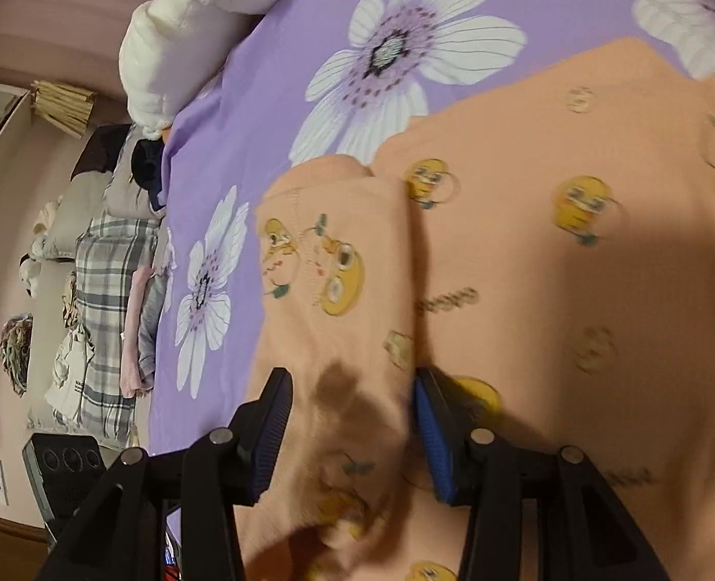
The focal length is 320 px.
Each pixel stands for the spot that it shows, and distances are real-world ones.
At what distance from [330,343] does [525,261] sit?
85 millimetres

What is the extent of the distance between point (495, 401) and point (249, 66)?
19.10 inches

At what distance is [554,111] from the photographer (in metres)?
0.088

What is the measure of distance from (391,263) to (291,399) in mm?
65

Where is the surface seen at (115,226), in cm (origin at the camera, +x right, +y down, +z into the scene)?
(-81.6, -22.3, 81.6)

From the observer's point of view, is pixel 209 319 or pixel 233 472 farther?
pixel 209 319

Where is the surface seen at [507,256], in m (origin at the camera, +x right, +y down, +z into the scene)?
(0.051, -0.012, 0.098)

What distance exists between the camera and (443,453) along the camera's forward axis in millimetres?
73

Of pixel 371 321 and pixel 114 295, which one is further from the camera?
pixel 114 295

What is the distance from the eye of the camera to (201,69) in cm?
36.5

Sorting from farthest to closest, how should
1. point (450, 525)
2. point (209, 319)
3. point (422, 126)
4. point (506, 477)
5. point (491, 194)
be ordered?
point (209, 319), point (422, 126), point (491, 194), point (450, 525), point (506, 477)

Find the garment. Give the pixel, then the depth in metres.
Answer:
[582,269], 0.079 metres

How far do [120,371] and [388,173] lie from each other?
0.892 metres

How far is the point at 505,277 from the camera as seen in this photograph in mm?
97

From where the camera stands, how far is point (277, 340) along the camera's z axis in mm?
161

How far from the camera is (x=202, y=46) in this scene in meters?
0.319

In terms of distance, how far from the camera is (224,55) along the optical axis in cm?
36.6

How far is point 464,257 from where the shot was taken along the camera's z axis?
11.1 cm
